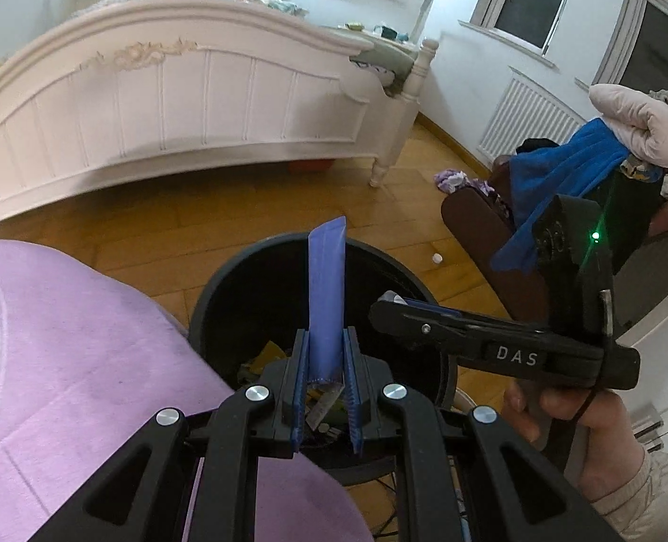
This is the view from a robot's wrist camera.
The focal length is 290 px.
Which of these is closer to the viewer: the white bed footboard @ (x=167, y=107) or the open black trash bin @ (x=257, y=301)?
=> The open black trash bin.
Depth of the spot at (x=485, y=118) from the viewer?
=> 154.9cm.
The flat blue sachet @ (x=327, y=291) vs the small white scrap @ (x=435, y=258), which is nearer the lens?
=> The flat blue sachet.
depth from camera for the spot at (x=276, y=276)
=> 36.7cm.
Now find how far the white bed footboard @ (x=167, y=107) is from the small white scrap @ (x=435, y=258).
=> 105.8cm.
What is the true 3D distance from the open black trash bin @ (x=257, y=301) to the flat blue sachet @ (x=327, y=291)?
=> 26.2cm.
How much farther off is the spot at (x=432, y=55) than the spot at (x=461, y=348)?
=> 68.0cm.
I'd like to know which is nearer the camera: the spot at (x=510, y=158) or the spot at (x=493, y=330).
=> The spot at (x=493, y=330).
